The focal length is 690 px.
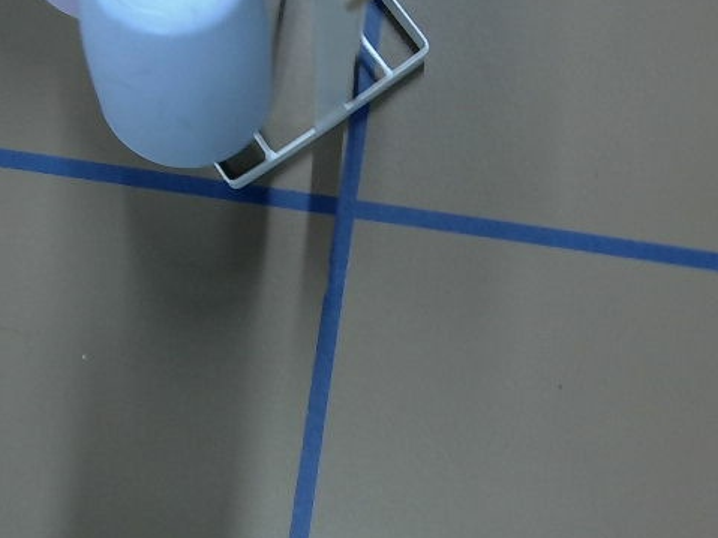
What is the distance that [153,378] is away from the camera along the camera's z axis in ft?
1.199

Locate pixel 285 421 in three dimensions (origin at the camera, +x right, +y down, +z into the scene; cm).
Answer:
(-3.9, 8.0, 36.9)

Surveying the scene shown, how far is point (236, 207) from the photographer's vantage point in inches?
14.69

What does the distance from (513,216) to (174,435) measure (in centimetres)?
21.6

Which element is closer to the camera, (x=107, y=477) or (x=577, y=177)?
(x=107, y=477)

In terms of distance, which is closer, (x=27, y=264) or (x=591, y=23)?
(x=27, y=264)

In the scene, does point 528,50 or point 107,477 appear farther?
point 528,50

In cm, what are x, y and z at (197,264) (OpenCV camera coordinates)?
(-8.7, -0.2, 37.0)

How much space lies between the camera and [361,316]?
374mm

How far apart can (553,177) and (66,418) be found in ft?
0.958

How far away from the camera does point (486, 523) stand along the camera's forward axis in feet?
1.219

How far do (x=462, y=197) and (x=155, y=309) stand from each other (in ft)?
0.581

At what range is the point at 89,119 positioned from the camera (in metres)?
0.371

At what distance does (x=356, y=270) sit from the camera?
0.375 meters

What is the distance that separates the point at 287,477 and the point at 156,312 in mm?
111

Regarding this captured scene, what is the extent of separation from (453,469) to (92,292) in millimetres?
213

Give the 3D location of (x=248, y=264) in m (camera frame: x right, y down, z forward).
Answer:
(-0.060, -0.002, 0.372)

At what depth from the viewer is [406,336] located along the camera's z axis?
0.375 meters

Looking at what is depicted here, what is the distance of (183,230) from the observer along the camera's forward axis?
371 millimetres

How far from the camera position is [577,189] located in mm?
385

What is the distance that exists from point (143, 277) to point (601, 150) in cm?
26.1
